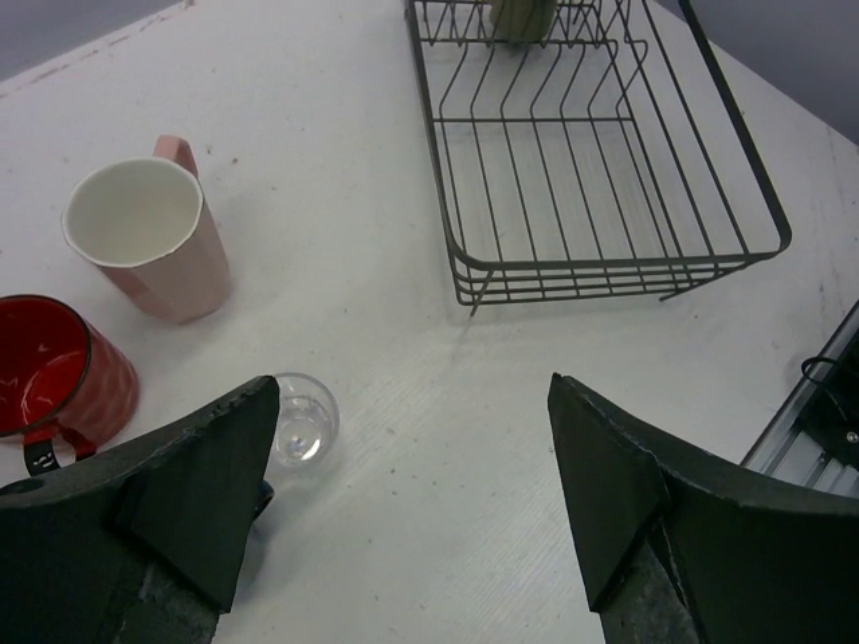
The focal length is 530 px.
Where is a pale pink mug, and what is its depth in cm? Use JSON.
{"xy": [138, 222], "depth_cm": 35.4}
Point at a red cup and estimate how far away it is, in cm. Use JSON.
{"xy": [48, 381], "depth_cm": 37.3}
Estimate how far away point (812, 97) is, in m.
0.618
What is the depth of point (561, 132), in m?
0.531
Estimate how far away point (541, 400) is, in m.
0.420
